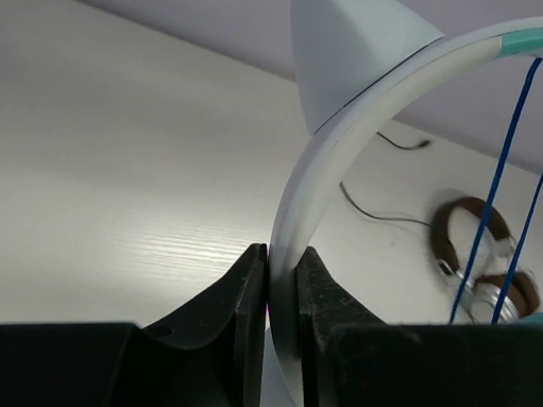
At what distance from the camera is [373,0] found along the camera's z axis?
123mm

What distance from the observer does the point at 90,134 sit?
42.0cm

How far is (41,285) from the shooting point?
370 millimetres

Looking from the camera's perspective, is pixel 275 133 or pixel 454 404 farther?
pixel 275 133

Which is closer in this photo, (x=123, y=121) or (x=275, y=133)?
(x=123, y=121)

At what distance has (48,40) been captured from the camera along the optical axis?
422 mm

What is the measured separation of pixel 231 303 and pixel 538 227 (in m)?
0.804

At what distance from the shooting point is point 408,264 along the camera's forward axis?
1.861 ft

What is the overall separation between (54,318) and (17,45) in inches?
10.18

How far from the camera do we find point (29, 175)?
0.387 meters

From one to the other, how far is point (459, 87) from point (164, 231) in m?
0.417

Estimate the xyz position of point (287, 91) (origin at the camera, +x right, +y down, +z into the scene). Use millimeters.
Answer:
(21, -145, 542)

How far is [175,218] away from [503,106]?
0.473 m

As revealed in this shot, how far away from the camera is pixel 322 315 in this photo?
3.31 inches

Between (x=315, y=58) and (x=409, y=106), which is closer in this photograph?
(x=315, y=58)

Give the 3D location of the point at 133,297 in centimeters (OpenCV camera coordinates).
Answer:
(-13.0, 8.9, 40.1)

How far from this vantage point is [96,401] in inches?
1.32
